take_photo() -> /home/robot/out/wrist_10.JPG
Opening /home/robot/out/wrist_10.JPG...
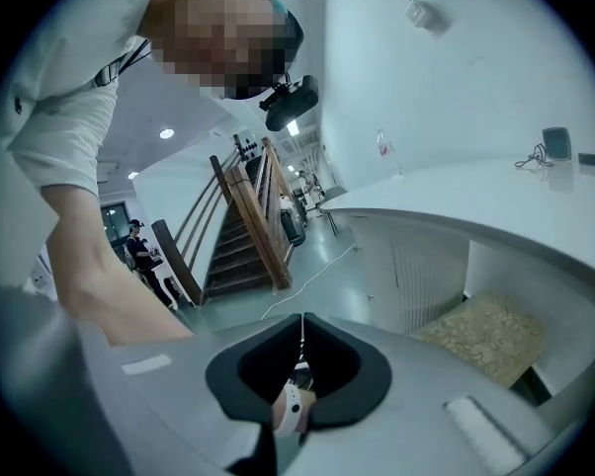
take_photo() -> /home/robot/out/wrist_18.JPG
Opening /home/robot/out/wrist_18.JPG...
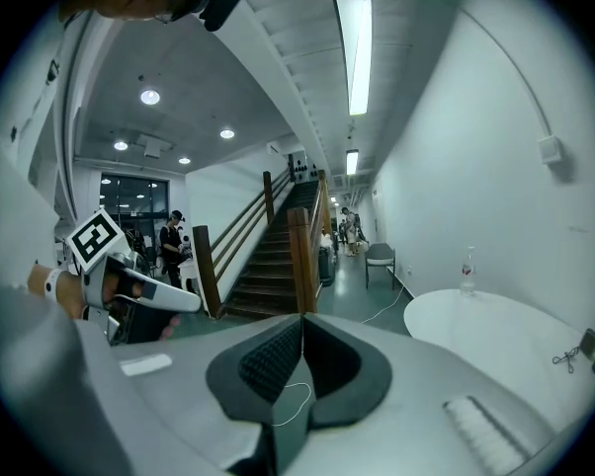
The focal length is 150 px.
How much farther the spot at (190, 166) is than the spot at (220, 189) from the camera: 424.1 cm.
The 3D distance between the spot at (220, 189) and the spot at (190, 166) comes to 680.9 cm.
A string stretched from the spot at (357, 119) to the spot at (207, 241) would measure 275.0 cm.
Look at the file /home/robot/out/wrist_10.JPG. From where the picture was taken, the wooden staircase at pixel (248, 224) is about 136.3 cm away.
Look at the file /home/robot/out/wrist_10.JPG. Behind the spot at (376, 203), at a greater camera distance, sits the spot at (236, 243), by 215.5 cm.
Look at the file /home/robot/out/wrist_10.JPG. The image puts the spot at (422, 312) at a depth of 33.6 cm.
